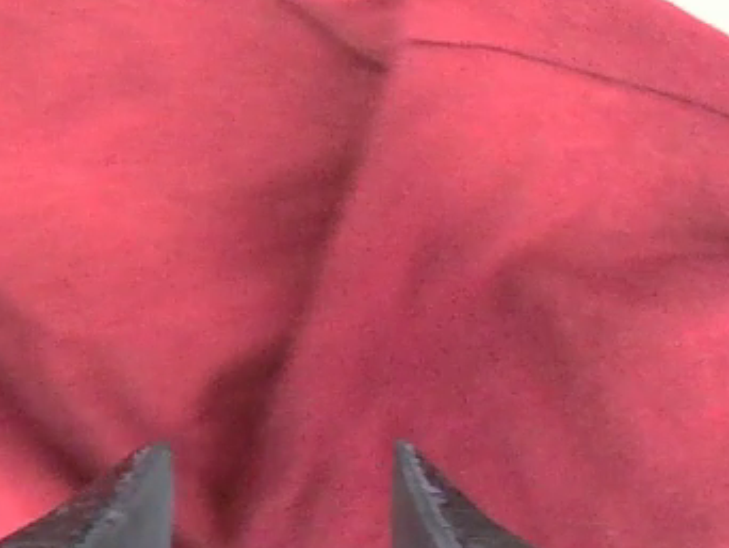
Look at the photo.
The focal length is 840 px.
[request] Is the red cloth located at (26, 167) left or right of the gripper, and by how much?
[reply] Left: 48 mm
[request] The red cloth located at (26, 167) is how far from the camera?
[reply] 158 mm
